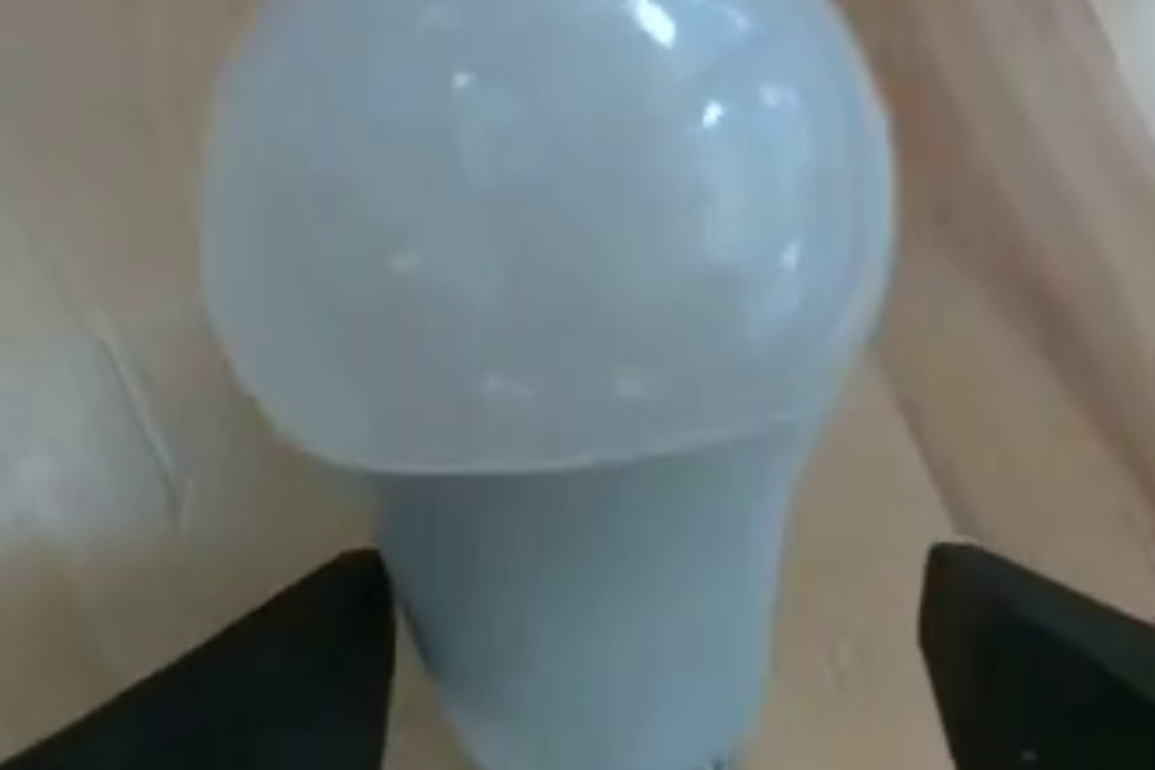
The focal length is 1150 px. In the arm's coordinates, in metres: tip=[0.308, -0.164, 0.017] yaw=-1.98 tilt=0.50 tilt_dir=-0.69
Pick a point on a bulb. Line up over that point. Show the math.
Bulb: pixel (547, 264)
Where the gripper would land: (692, 598)
Gap right in the image ≈ -0.017 m
Gap up in the image ≈ 0.026 m
Image right, in the arm's axes = (cos(yaw), sin(yaw)) = (cos(-1.98), sin(-1.98)) = (-0.398, -0.917)
Image up, in the arm's axes = (-sin(yaw), cos(yaw)) = (0.917, -0.398)
Move = gap right · image right + gap up · image up = -0.017 · (-0.398, -0.917) + 0.026 · (0.917, -0.398) = (0.031, 0.005) m
New position = tip + move = (0.308, -0.164) + (0.031, 0.005) = (0.339, -0.159) m
Length of the move = √(0.031² + 0.005²) = 0.031 m
Already lined up (within 0.02 m)? 0.031 ≥ 0.02, so no
